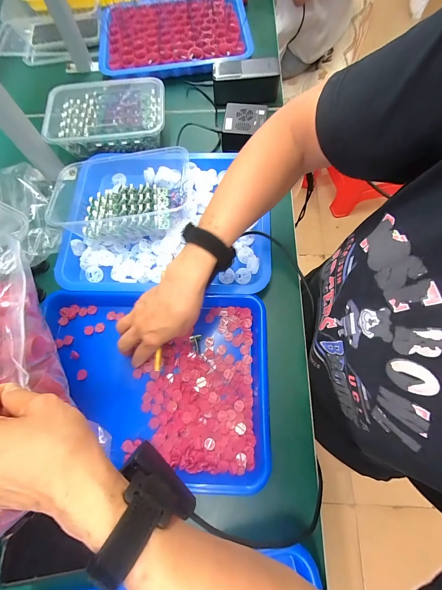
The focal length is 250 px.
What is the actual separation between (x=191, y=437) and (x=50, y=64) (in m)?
0.841

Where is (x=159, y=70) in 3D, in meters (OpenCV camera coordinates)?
(-0.130, -0.470, 0.523)

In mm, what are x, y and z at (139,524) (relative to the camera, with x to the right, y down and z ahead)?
(-51, 142, 155)

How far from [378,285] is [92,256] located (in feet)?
1.287

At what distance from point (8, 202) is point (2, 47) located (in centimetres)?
49.9

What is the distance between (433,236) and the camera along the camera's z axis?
0.172 metres

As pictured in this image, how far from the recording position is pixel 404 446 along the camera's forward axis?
0.195 metres

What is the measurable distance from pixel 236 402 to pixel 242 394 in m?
0.013

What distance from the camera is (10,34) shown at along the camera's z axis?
577 millimetres

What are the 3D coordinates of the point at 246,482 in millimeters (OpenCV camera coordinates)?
(30, 223, 296)

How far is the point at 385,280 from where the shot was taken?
204 mm

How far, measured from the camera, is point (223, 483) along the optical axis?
0.297 metres

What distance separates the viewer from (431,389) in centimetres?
16.7

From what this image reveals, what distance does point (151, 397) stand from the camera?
0.344 meters

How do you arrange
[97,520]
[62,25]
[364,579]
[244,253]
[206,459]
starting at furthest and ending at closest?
[364,579] → [62,25] → [244,253] → [206,459] → [97,520]

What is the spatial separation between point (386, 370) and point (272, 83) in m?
0.554

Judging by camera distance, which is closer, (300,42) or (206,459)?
(206,459)

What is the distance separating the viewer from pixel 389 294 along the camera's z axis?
204 millimetres

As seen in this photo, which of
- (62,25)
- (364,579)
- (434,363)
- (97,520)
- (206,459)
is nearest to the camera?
(97,520)

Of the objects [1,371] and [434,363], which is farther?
[1,371]

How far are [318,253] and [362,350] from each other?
1.076 metres

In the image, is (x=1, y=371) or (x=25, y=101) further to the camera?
(x=25, y=101)

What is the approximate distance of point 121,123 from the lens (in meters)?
0.439
